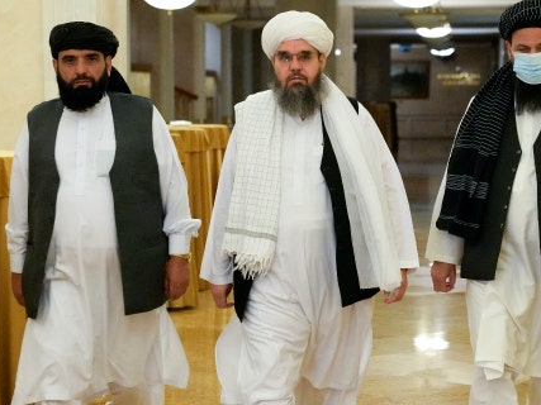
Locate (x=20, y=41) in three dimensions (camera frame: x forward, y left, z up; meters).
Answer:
(9.29, 1.67, 1.08)

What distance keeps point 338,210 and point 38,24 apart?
5.16 m

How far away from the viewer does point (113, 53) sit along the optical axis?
4946 mm

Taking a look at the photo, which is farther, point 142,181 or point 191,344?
point 191,344

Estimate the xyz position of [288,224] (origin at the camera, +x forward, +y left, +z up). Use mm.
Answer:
(4590, -59, -73)

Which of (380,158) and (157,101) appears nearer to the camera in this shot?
(380,158)

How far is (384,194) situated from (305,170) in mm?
290

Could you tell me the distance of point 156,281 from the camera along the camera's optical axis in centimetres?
492

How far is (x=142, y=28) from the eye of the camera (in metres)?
23.9

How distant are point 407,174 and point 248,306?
22.3 meters

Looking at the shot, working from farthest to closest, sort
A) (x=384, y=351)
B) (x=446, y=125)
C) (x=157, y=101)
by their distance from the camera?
(x=446, y=125) > (x=157, y=101) > (x=384, y=351)

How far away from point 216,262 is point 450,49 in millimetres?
36285

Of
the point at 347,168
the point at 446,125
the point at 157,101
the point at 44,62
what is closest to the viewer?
the point at 347,168

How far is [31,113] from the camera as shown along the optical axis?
4.94 meters

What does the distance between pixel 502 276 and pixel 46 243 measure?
5.18 ft

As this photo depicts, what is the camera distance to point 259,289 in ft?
15.2

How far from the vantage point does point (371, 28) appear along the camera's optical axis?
39.1 metres

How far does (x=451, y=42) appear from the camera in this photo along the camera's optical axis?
43.8m

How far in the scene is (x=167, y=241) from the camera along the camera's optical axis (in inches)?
196

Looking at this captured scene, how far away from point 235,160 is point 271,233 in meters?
0.32

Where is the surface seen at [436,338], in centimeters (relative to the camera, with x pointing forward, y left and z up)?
(820, -98, -81)

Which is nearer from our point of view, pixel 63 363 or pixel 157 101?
pixel 63 363

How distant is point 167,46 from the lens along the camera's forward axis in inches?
969
